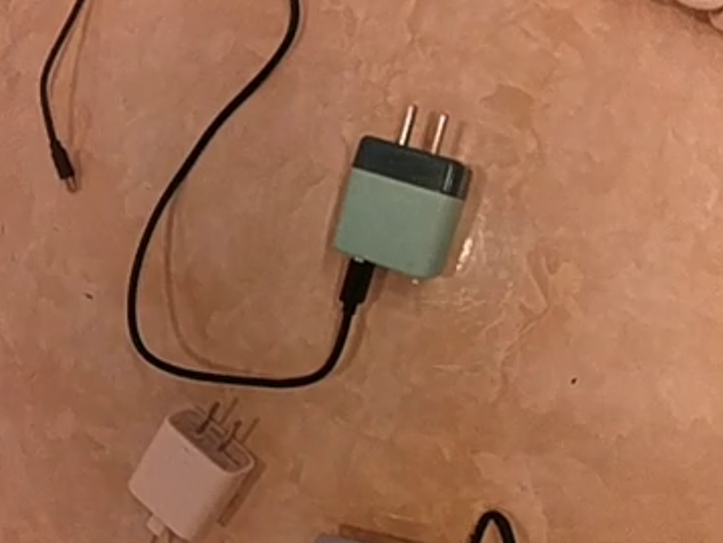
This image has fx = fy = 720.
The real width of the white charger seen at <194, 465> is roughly 4.2 cm.
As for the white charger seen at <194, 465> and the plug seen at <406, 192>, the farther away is the white charger.
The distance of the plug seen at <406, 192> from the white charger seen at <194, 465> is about 14.4 cm.
